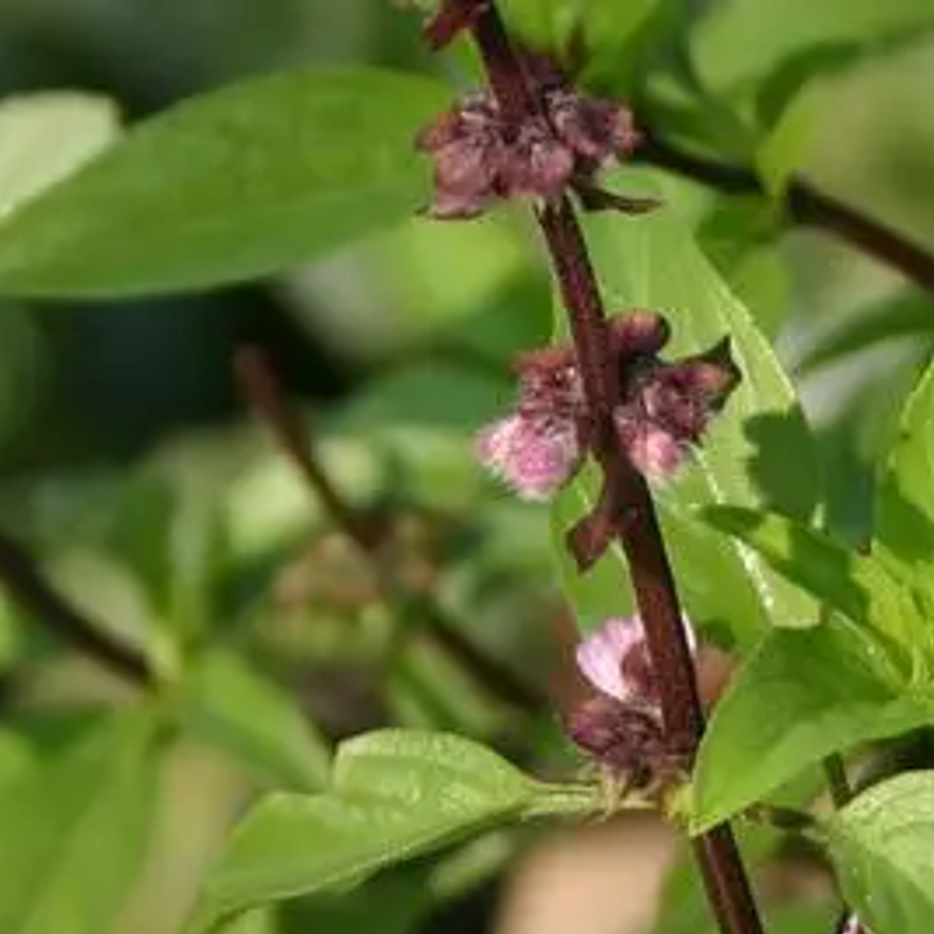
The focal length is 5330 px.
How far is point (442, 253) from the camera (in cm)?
52.8
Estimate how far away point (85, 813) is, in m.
0.512
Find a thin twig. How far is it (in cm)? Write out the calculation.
Pixel: (362, 533)
Endpoints: (232, 365), (526, 715)
Span in pixels = √((526 - 232)² + (715 - 365)²) = 457 px
Real span ≈ 4.4 cm
Depth = focal length × real span / span in pixels = 5330 × 4.4 / 457 = 51.3 cm
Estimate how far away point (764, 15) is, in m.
0.458
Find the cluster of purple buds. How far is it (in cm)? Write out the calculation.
Pixel: (638, 411)
Endpoints: (480, 453), (732, 365)
Span in pixels = √((732 - 480)² + (453 - 365)²) = 267 px
Real span ≈ 1.8 cm
Depth = focal length × real span / span in pixels = 5330 × 1.8 / 267 = 35.9 cm
